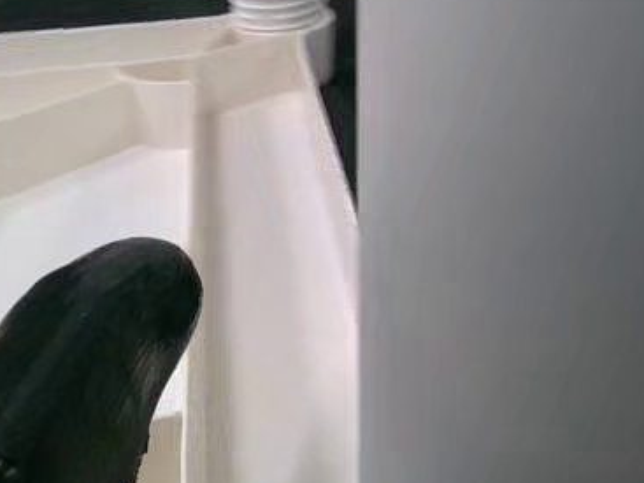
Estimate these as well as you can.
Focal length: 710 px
Of the two, pixel <46, 297> and pixel <148, 93>, the one nearest the camera is pixel <46, 297>.
Pixel <197, 304> appears at a camera distance of 0.099 meters.
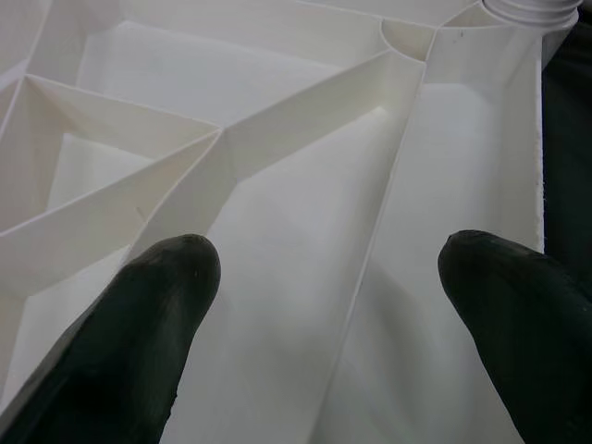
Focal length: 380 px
Of the two, pixel <451, 179> and pixel <514, 341>, the one nearest the camera is pixel <514, 341>.
Pixel <63, 153> appears at a camera distance of 0.197 meters.
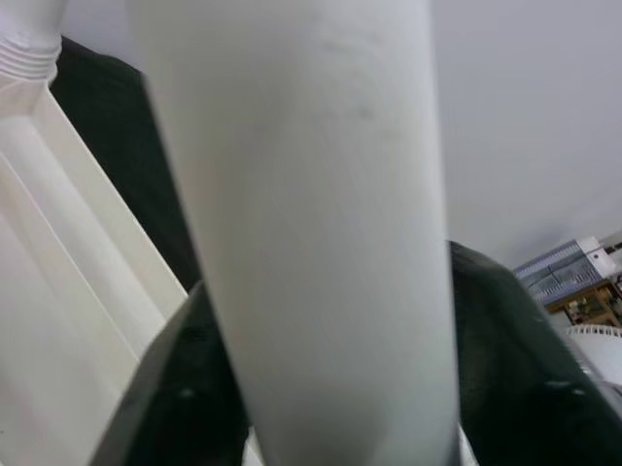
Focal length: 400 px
Pixel <454, 431> appears at a camera distance of 0.063 meters.
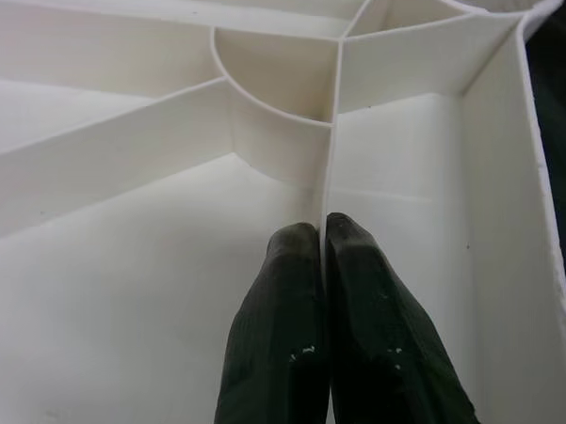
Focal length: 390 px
Pixel <473, 300> appears at a camera distance of 0.108 meters.
